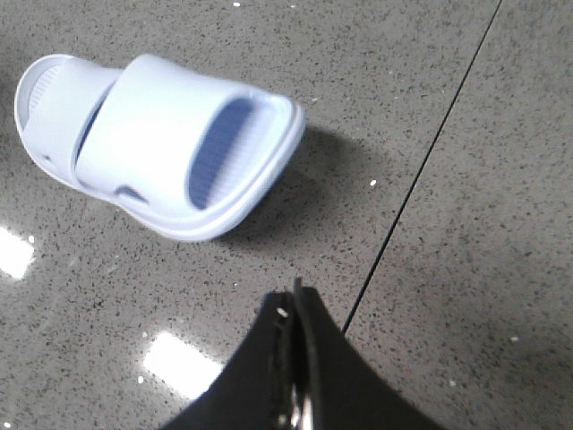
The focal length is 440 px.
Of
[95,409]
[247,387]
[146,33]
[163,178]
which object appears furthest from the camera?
[146,33]

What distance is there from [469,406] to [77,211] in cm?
31.1

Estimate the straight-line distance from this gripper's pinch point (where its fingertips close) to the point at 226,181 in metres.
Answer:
0.14

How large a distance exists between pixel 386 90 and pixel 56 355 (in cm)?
30.8

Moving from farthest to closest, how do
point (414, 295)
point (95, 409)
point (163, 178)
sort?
1. point (95, 409)
2. point (414, 295)
3. point (163, 178)

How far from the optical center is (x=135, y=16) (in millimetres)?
421

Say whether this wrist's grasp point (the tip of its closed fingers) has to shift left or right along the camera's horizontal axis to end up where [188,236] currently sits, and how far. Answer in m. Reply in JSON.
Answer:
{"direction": "left", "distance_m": 0.057}

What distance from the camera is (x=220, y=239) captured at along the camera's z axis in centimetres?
32.0

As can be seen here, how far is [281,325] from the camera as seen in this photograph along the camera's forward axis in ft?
0.31

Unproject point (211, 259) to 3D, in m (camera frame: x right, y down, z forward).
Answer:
(-0.052, 0.039, 0.317)

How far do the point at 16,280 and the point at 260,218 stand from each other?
0.20 m

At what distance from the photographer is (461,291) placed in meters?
0.27

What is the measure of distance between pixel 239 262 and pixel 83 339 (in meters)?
0.12

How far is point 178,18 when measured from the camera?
40.7cm

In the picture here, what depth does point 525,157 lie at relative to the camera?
292 millimetres

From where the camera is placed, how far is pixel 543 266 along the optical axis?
0.27m

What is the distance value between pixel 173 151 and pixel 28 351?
0.20 metres

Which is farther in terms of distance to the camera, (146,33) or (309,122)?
(146,33)

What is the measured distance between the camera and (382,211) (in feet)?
0.99

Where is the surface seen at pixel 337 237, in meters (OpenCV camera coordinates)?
(0.037, 0.023, 0.301)

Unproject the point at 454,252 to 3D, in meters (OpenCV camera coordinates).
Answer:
(0.108, 0.030, 0.281)

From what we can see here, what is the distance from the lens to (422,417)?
0.06 meters

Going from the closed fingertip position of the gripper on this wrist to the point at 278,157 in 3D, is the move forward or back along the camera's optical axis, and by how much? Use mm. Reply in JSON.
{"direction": "forward", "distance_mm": 114}

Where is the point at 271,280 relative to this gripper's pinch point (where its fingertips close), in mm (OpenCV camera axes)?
(-11, 20, 184)

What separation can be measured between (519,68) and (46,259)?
0.38 m

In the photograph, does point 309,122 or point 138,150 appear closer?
point 138,150
